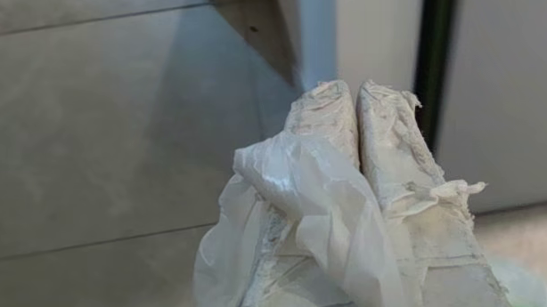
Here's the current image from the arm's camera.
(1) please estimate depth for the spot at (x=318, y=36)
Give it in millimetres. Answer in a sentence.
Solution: The spot at (x=318, y=36) appears at a camera distance of 771 millimetres.
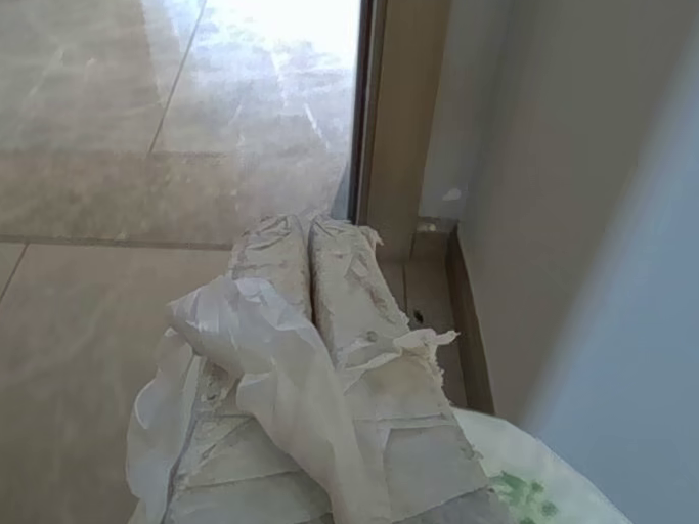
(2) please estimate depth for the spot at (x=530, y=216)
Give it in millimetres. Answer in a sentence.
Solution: The spot at (x=530, y=216) appears at a camera distance of 700 millimetres.
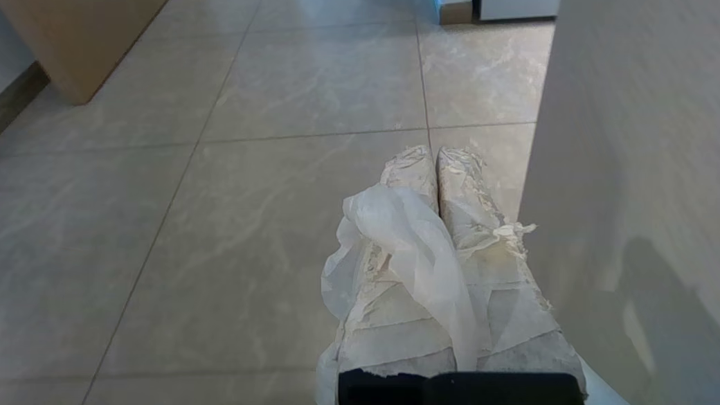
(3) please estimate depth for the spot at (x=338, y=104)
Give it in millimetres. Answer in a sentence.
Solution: The spot at (x=338, y=104) appears at a camera distance of 1274 millimetres.
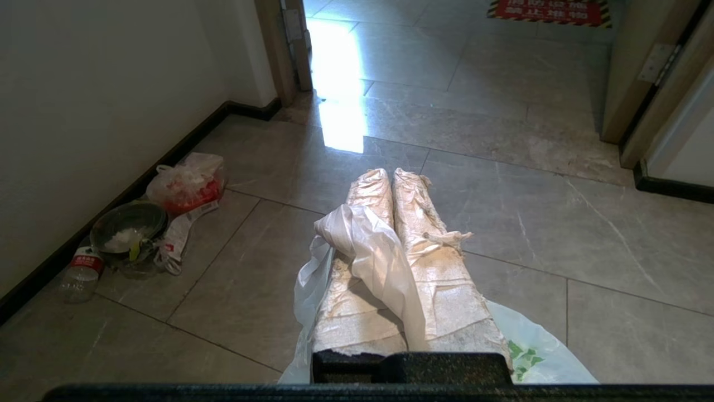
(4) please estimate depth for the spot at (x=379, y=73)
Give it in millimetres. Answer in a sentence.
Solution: The spot at (x=379, y=73) appears at a camera distance of 1573 millimetres.
